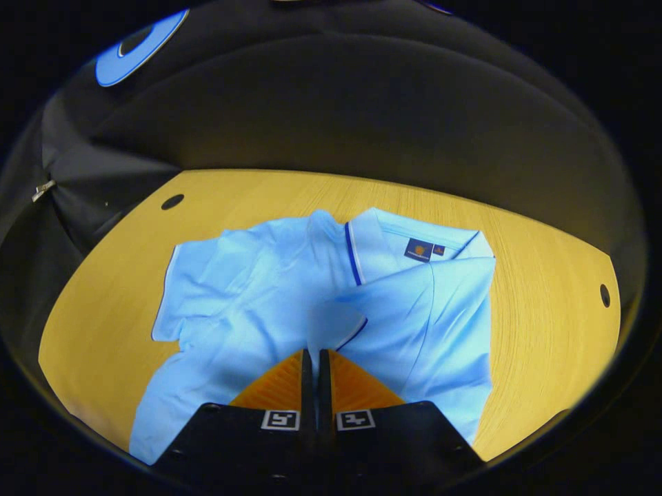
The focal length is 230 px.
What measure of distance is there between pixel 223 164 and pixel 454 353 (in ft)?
1.478

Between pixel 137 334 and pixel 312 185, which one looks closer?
pixel 137 334

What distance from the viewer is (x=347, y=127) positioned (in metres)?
0.231

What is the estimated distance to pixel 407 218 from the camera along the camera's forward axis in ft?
0.777

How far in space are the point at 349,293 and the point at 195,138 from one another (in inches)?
14.32

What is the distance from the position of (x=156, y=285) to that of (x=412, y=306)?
0.259 metres

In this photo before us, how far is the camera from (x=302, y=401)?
0.074 m

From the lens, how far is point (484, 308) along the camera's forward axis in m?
0.157

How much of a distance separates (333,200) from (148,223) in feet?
0.984

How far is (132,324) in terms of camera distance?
14.8 cm

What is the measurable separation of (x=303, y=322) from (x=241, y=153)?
31.1 cm

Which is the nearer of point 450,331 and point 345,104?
point 450,331

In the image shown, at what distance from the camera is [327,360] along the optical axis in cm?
11.7

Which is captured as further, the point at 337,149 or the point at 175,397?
the point at 337,149

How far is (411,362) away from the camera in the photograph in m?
0.135

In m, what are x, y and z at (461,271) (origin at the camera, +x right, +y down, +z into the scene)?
(0.124, 0.024, 0.182)

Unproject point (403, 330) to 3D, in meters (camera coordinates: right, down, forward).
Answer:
(0.057, 0.071, 0.153)

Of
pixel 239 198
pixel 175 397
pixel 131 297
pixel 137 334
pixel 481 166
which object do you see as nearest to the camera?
pixel 175 397

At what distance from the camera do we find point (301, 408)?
6.8 cm

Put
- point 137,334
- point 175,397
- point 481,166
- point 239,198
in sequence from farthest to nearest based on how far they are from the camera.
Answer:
1. point 239,198
2. point 481,166
3. point 137,334
4. point 175,397

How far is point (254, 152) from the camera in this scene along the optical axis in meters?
0.305

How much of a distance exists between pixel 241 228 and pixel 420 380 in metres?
0.246

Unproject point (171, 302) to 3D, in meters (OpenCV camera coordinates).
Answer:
(-0.160, 0.063, 0.174)
